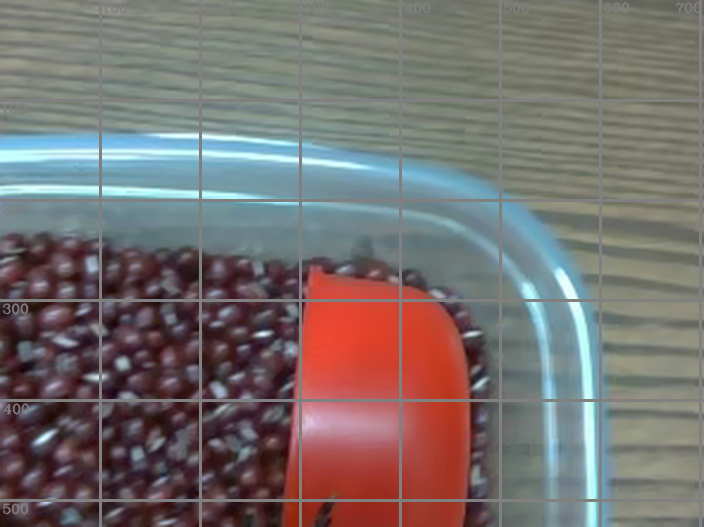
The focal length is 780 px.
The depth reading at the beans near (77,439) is 6.6 in.
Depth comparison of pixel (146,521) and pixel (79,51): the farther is pixel (79,51).
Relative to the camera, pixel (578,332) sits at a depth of 6.1 in.
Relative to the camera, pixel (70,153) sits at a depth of 6.0 in.
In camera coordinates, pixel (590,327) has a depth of 6.2 in.
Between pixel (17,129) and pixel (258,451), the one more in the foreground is pixel (258,451).
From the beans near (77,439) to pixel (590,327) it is 4.4 in.
